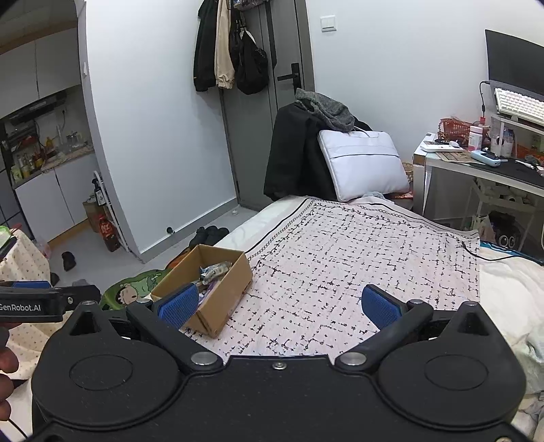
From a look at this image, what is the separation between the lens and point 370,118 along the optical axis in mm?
1088

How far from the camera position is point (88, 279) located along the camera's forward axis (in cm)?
133.0

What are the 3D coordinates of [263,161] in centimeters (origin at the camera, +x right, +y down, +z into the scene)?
(-10.3, -42.6, 167.4)

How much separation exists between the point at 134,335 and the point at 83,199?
264.3cm

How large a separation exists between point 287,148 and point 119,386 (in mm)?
906

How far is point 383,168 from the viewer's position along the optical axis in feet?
2.99

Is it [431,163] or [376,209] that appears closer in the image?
[431,163]

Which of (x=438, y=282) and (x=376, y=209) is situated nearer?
(x=438, y=282)

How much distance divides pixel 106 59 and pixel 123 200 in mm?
841

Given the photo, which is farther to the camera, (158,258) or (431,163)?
(158,258)

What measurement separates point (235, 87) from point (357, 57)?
0.86 m

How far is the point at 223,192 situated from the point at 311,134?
116.2 cm

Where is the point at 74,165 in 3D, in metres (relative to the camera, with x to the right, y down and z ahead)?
(-1.936, -0.564, 1.773)

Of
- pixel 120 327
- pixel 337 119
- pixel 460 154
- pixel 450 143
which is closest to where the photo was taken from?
pixel 120 327

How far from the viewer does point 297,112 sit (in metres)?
0.87

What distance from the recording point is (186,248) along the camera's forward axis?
1.57 meters

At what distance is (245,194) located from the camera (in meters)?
1.94

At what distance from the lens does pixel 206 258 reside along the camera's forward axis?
0.64 metres

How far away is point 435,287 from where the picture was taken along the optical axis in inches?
19.06

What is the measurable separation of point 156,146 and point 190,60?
0.62 meters

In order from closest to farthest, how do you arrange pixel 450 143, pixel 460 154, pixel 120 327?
pixel 120 327, pixel 460 154, pixel 450 143

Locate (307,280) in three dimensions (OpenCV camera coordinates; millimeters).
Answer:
(68, 133, 592)

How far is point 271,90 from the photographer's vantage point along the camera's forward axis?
1.36 metres
